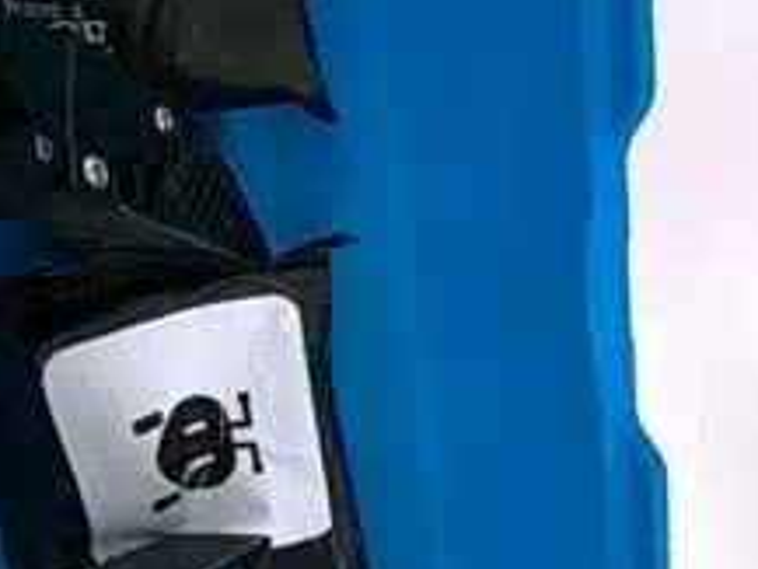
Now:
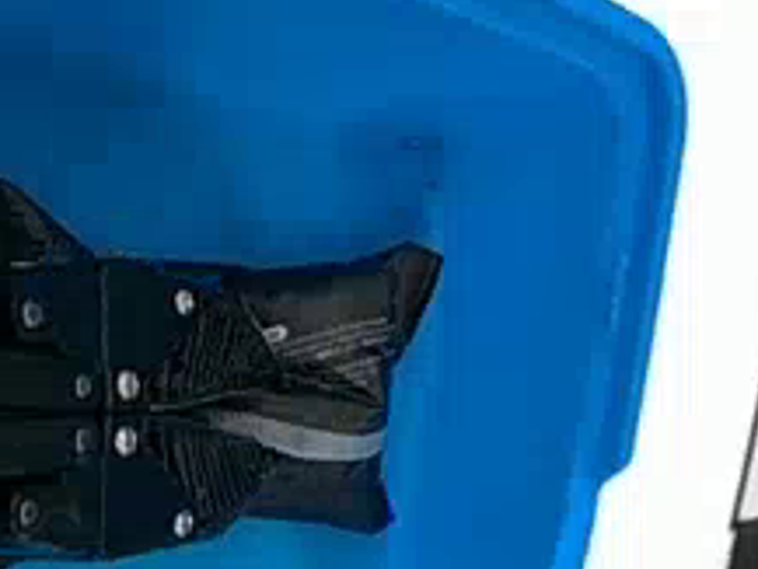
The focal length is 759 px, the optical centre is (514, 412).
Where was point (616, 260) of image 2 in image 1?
out of view
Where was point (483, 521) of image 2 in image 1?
[501, 239]
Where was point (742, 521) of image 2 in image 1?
out of view
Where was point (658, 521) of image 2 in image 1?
[710, 277]
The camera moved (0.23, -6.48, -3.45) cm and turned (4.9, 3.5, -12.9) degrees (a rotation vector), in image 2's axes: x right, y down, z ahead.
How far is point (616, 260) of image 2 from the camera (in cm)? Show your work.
Match in image 1: out of view, so can't triangulate
Depth ≈ 20.7 cm
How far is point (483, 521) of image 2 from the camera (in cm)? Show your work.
Match in image 1: (501, 239)
Lens distortion: small
With the camera's turn undone = (501, 239) rotated by (-4.9, -3.5, 12.9) degrees = (487, 302)
Disparity in y = 302 − 521 = -219 px
Pixels from centre = 302 − 412 = -110 px
Depth = (focal length × move down − pixels from centre × move ahead) ÷ disparity = (759 × (-6.48) − (-110) × (-3.45)) ÷ (-219) = (-4918.32 − 379.5) ÷ (-219) = -5297.82 ÷ (-219) = 24.2 cm
